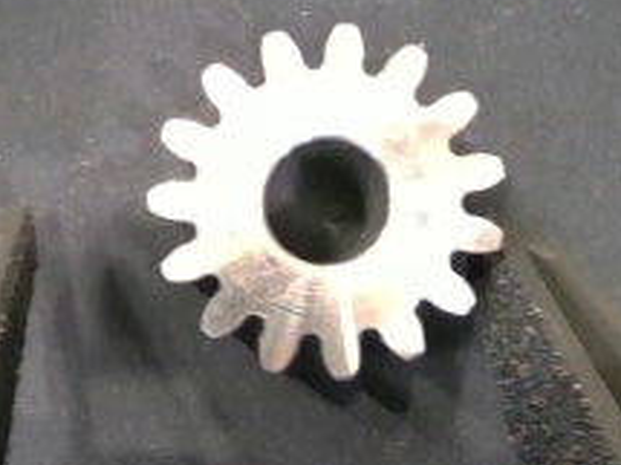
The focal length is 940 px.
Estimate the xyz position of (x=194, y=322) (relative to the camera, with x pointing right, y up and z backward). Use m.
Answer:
(-0.018, -0.013, -0.138)

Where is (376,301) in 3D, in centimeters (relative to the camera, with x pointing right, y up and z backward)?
(0.7, -0.8, -11.0)

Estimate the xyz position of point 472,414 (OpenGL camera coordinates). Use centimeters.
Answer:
(2.3, -2.7, -14.3)

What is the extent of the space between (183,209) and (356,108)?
0.02 m

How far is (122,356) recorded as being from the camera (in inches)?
5.39

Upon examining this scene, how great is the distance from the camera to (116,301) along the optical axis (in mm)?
137

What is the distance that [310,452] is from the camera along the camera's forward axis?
0.14 meters

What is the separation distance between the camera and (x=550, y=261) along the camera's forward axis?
0.396ft

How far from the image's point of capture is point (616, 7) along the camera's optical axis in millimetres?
145

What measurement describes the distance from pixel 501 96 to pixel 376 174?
0.04 m

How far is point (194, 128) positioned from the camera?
0.366 ft

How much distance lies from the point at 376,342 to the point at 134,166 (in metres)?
0.04

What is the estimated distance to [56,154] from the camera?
0.14m

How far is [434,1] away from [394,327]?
0.06 metres

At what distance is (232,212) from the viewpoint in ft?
0.36

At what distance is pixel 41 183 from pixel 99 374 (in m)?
0.03

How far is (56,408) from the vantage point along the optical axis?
13.6 centimetres
